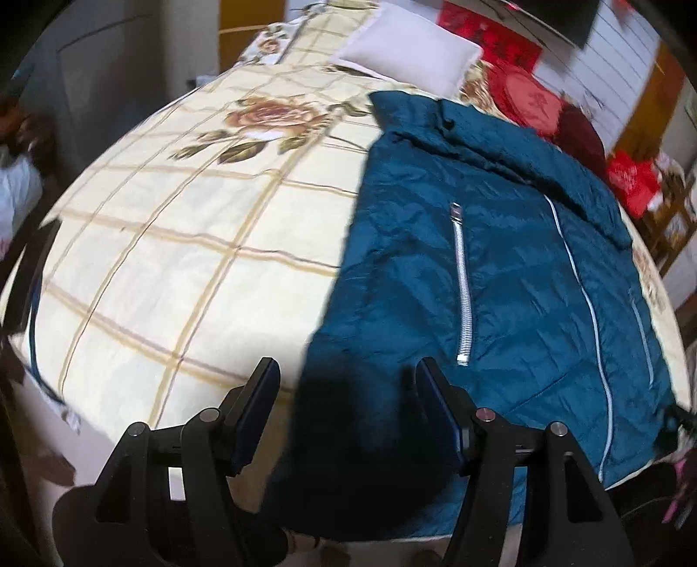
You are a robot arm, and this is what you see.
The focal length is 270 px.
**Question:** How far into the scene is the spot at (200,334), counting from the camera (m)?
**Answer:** about 0.158 m

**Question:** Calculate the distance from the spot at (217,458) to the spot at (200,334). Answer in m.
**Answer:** about 0.121 m

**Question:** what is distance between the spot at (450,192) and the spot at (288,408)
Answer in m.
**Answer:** about 0.245 m

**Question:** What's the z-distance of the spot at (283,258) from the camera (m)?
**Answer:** about 0.200 m

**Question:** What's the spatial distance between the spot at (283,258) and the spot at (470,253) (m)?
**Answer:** about 0.153 m

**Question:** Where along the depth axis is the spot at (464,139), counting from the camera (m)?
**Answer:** about 0.282 m

